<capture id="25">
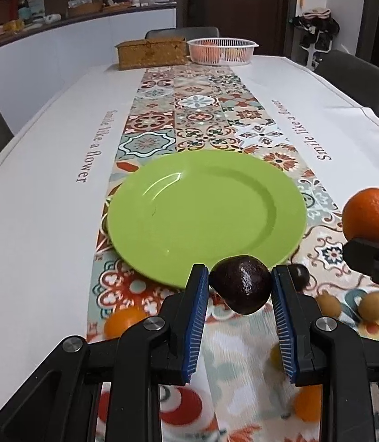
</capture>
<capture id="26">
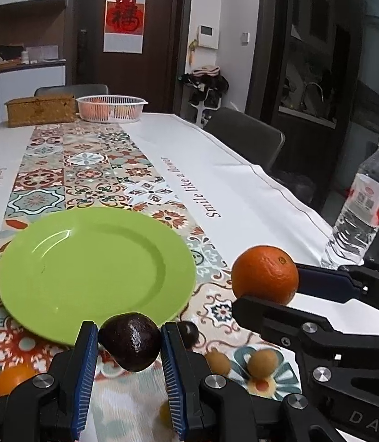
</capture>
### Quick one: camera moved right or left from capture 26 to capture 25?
left

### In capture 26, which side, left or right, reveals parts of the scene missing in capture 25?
right

